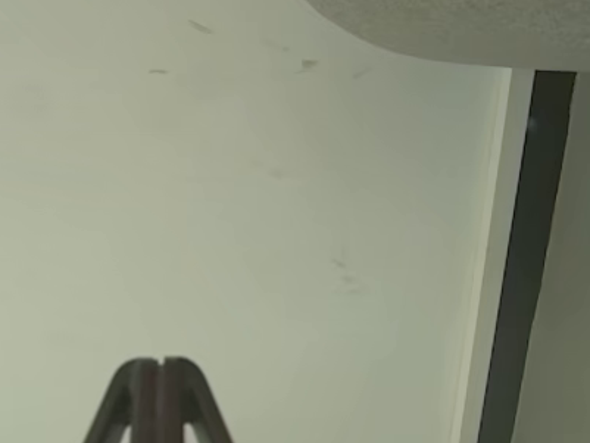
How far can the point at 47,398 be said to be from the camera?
0.647 m

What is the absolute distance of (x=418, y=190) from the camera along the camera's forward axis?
2.267ft

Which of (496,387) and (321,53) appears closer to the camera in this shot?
(321,53)

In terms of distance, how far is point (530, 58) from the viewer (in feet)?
1.183

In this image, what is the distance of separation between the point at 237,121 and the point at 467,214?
9.34 inches

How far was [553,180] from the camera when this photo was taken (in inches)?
28.26

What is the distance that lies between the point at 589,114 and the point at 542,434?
316 mm

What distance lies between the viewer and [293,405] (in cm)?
71.5

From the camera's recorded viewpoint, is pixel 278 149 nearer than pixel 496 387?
Yes

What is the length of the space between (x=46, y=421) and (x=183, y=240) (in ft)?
0.743

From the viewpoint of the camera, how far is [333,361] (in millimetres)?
715

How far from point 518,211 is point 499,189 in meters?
0.029

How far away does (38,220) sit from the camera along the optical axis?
1.994 feet

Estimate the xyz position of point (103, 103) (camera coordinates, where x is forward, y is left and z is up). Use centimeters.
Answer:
(60.0, 15.8, 9.7)

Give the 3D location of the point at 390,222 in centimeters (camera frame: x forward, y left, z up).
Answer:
(69.2, -8.8, -0.4)

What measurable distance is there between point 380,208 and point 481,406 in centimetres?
25.1

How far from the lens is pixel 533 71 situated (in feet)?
2.230

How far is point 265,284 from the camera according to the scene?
2.215 ft

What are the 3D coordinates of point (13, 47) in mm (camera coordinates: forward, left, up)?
(572, 222, 138)

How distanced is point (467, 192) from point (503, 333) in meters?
0.155
